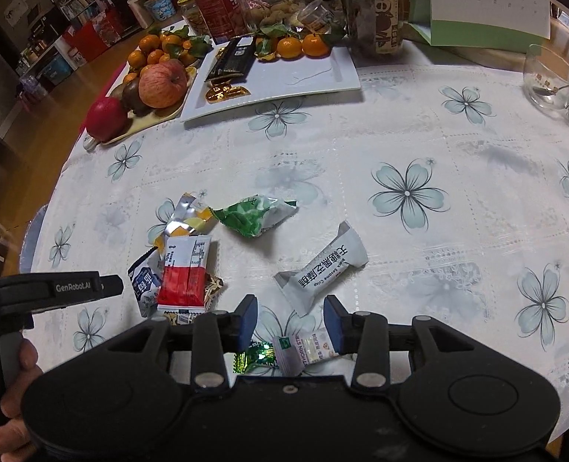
(1) Compute the depth of the white sesame bar seen at (321, 268) in camera coordinates. Answer in a sentence.
Solution: It's 8.5 inches away.
(2) What is the direct line distance between the green foil candy seen at (253, 358) and the white sesame bar seen at (321, 268)? Tell me briefly.
Solution: Estimated: 3.6 inches.
(3) i need the depth for the hawthorn packet seen at (307, 351)
Answer in a sentence.
Solution: It's 7.6 inches away.
(4) Is pixel (271, 411) nearer to the camera than the green foil candy seen at (253, 358), or the other way round? Tell me briefly.
Solution: Pixel (271, 411), it seems.
(5) Guess how far pixel (407, 315) is from the lens. Answer in a sentence.
Solution: The depth is 8.0 inches.
(6) What is the depth separation between pixel (386, 277) and pixel (200, 127), the farther of the two? Tell me briefly.
Solution: About 5.2 inches further away.
